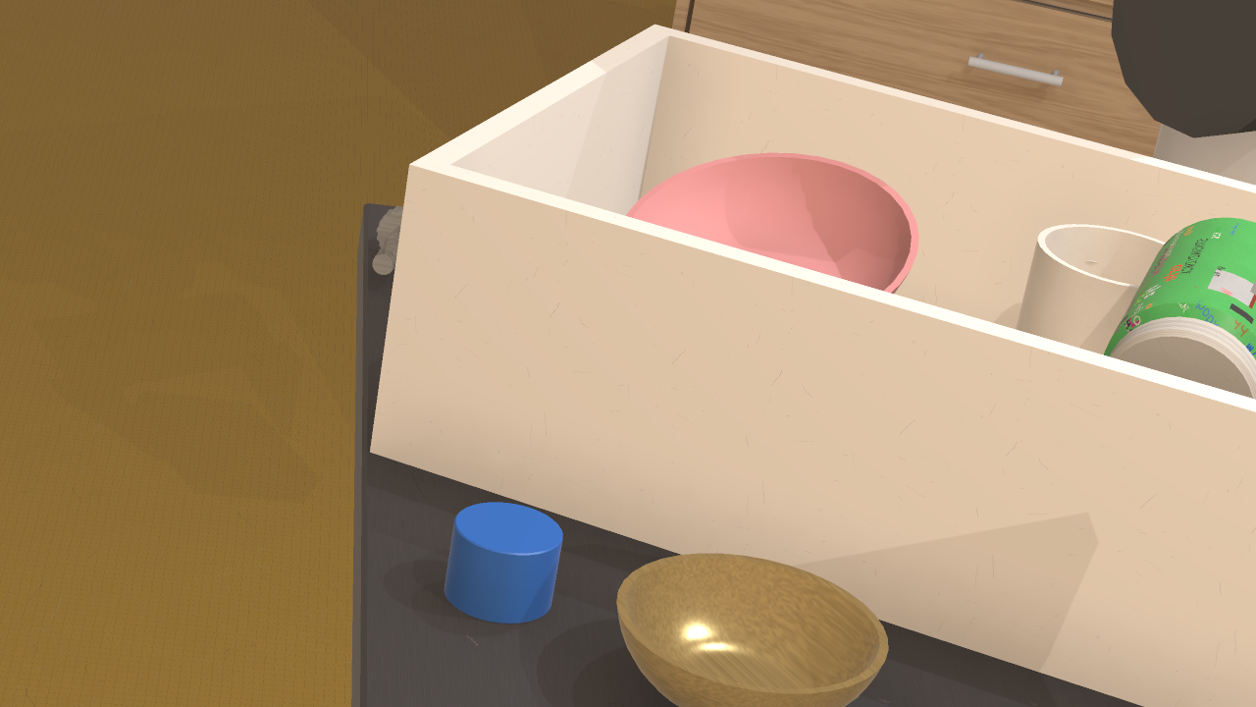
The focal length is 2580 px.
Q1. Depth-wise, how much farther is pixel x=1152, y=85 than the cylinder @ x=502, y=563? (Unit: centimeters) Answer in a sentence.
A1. The extra depth of pixel x=1152, y=85 over the cylinder @ x=502, y=563 is 27.4 centimetres.

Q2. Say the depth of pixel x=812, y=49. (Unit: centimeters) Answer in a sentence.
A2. The estimated depth of pixel x=812, y=49 from the camera is 296.0 centimetres.

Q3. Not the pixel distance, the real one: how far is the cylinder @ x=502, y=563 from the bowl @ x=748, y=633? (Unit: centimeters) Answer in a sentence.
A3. The distance of the cylinder @ x=502, y=563 from the bowl @ x=748, y=633 is about 9.0 centimetres.

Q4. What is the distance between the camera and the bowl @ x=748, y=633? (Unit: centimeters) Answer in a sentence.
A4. The distance between the lens and the bowl @ x=748, y=633 is 90.6 centimetres.

